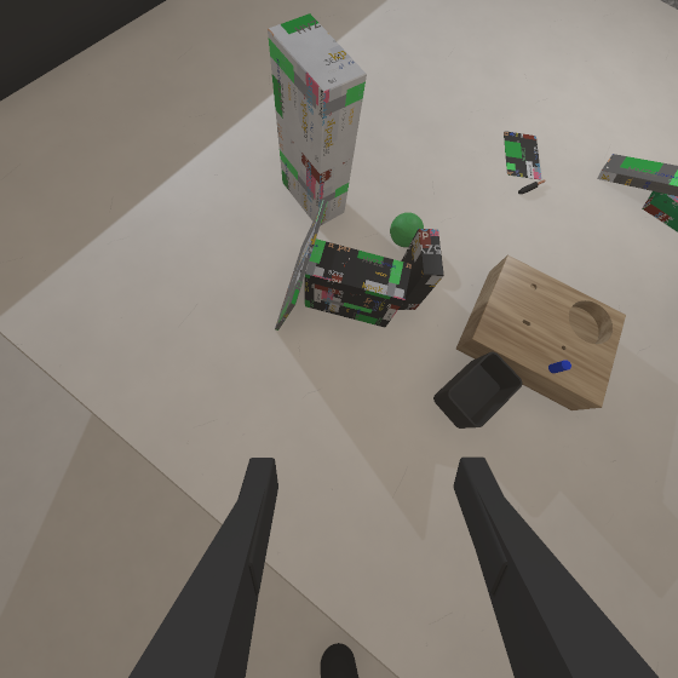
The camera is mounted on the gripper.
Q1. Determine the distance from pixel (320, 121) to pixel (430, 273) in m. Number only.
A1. 0.170

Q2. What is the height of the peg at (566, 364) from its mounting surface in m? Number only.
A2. 0.020

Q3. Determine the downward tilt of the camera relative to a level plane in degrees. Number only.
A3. 72

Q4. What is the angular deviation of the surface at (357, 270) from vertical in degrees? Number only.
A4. 90

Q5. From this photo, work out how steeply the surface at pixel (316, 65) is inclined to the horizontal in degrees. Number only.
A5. 0

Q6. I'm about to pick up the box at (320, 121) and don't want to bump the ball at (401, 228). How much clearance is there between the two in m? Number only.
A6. 0.065

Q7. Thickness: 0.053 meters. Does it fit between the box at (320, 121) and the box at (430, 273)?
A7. yes

